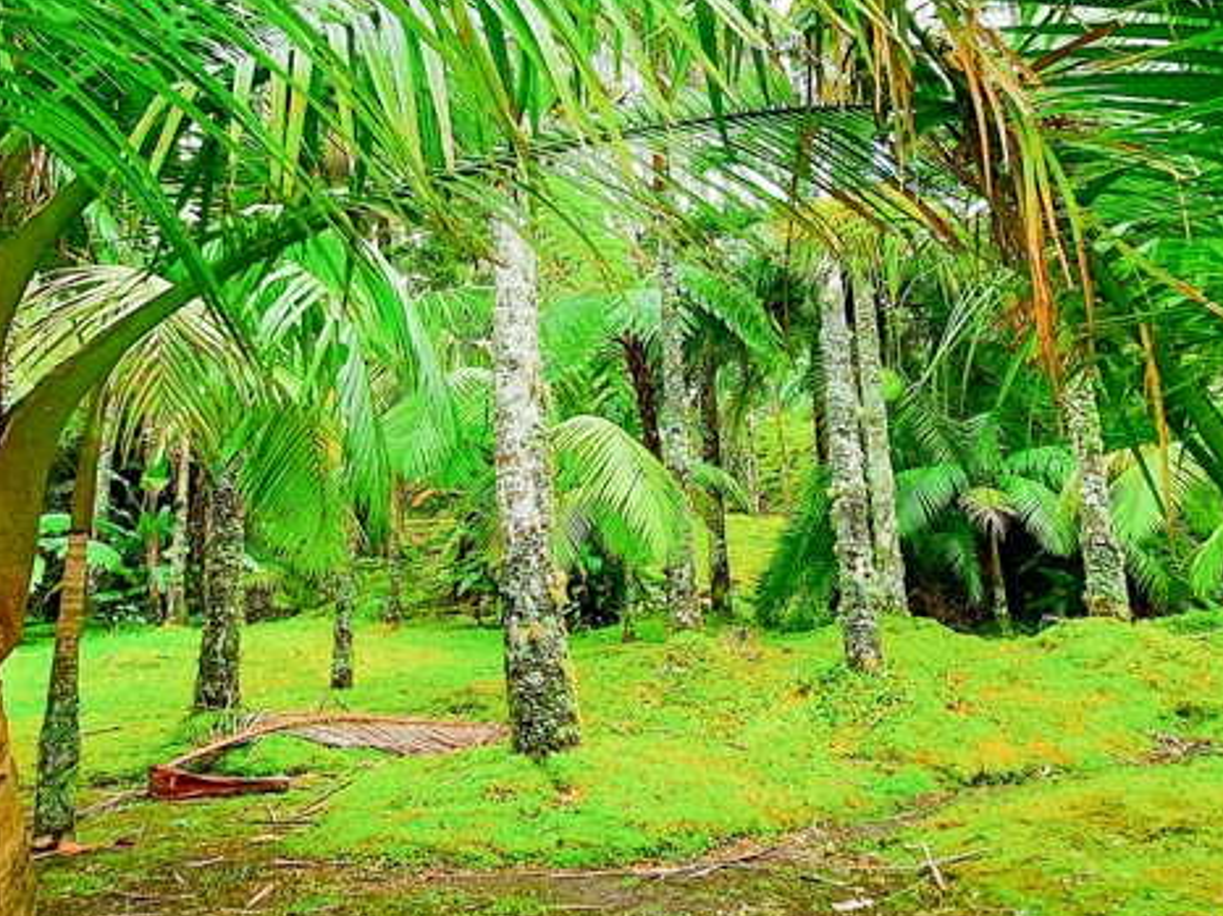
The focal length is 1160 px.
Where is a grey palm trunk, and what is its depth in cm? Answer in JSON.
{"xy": [526, 507], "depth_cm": 484.4}
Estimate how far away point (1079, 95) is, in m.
1.750
